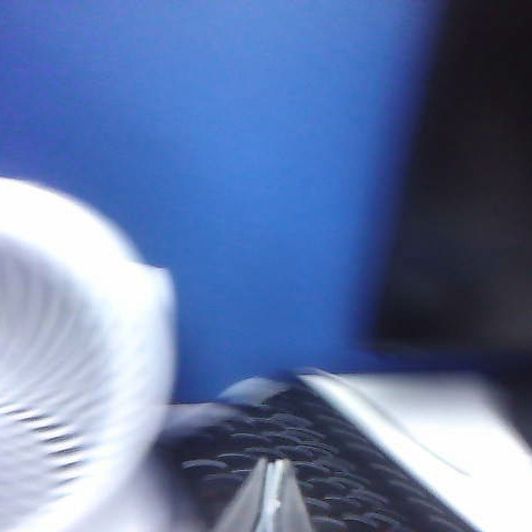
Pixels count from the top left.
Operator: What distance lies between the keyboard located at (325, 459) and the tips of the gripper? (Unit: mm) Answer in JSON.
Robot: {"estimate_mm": 324}
